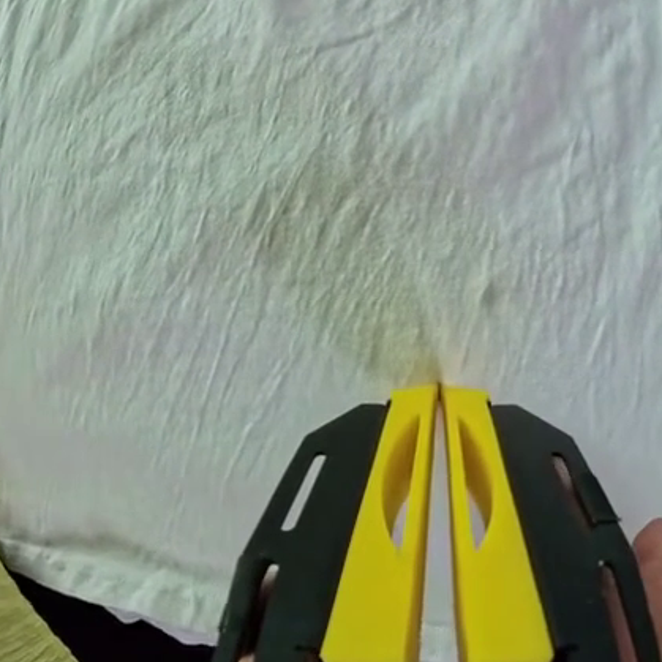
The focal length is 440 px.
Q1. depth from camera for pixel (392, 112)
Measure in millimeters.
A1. 115 millimeters

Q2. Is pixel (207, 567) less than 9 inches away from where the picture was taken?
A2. yes

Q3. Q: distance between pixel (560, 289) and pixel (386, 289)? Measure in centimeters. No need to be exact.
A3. 5 centimeters

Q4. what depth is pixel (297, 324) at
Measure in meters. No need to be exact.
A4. 0.13 meters

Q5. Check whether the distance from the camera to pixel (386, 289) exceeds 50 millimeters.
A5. yes

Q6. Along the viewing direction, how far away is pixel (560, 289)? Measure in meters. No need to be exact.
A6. 0.11 meters

